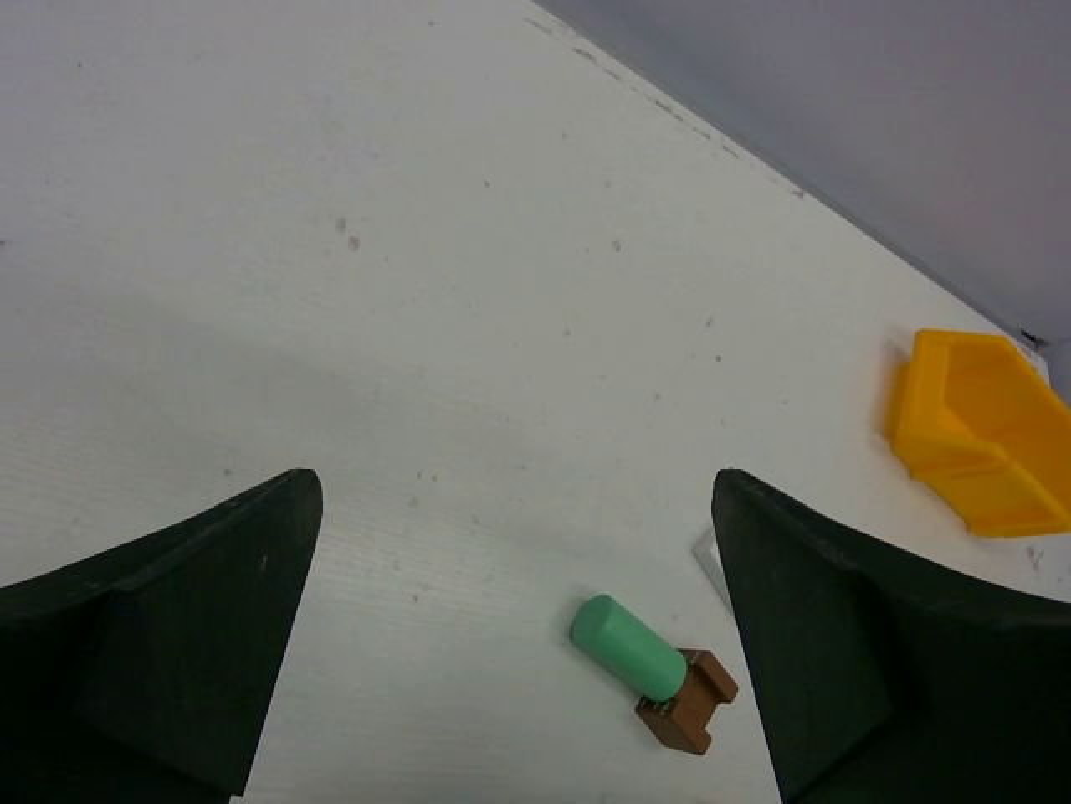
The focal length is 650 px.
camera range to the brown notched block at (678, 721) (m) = 0.331
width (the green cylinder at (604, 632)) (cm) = 2.9
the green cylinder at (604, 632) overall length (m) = 0.066
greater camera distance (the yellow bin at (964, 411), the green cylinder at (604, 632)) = yellow bin
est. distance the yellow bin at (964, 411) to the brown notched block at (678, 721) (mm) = 470
